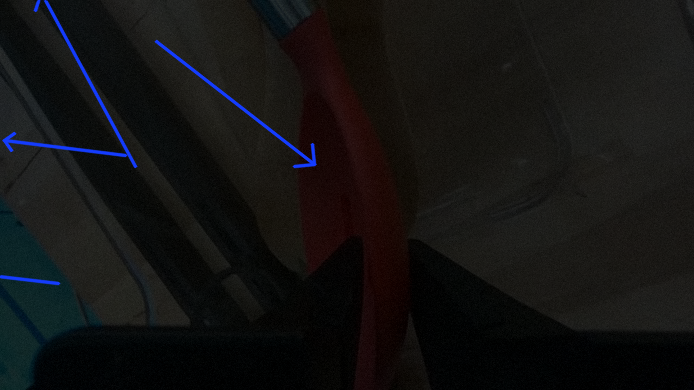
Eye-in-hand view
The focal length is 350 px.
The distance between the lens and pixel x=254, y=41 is 6.9 inches.
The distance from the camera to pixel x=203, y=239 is 8.5 inches.
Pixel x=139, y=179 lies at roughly 8.8 inches from the camera.
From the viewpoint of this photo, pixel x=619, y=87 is 5.5 inches away.
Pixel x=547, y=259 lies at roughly 6.7 inches from the camera.
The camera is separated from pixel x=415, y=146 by 6.7 inches.
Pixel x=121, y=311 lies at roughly 10.5 inches from the camera.
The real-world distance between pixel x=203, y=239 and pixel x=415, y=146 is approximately 5.5 inches.
